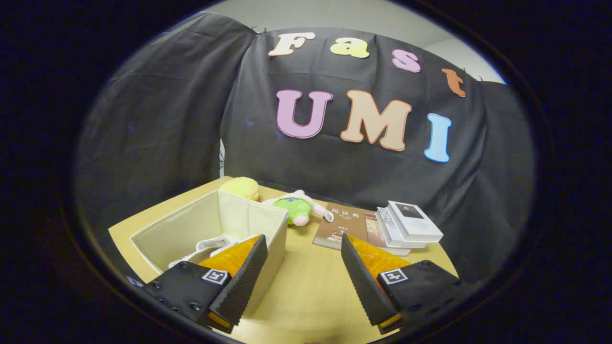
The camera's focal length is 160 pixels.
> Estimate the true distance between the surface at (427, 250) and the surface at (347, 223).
around 0.347 metres
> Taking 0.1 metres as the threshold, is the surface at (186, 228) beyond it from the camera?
yes
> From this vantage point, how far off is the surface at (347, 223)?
around 0.497 metres
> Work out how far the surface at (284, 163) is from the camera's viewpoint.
around 0.876 metres
